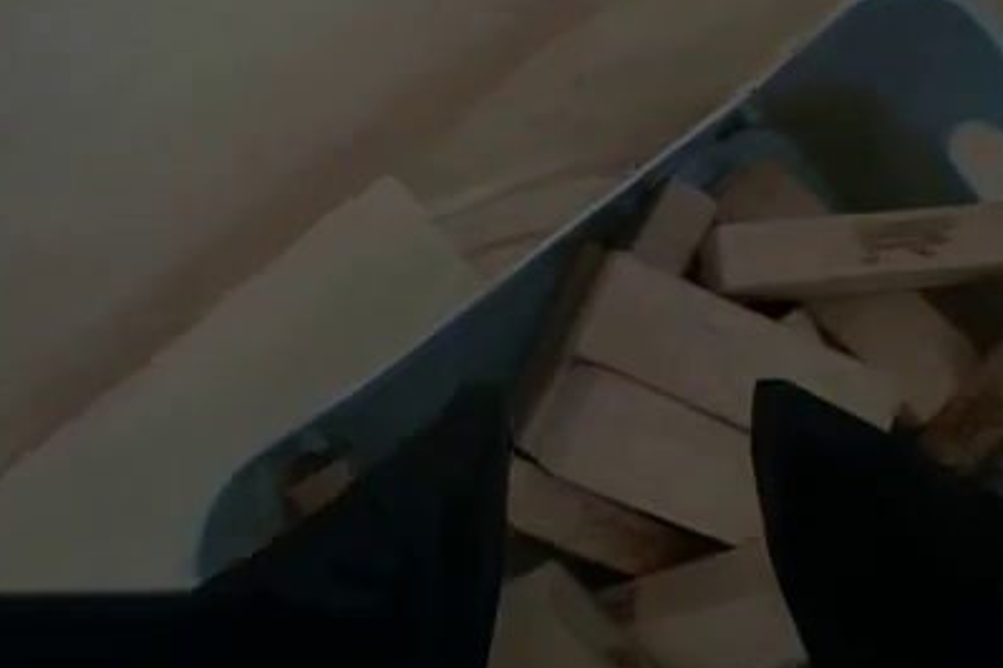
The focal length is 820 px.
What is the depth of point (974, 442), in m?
0.203
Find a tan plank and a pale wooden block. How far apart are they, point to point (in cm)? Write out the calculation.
Tan plank: at (926, 248), depth ≈ 18.4 cm
Pale wooden block: at (664, 331), depth ≈ 17.9 cm
Offset in the image plane ≈ 6.3 cm
Depth offset = 18.4 - 17.9 = 0.5 cm
Total distance = √(offset in the image plane² + depth offset²) = √(6.3² + 0.5²) = 6.3 cm
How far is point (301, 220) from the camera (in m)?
0.225
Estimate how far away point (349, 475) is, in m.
0.204
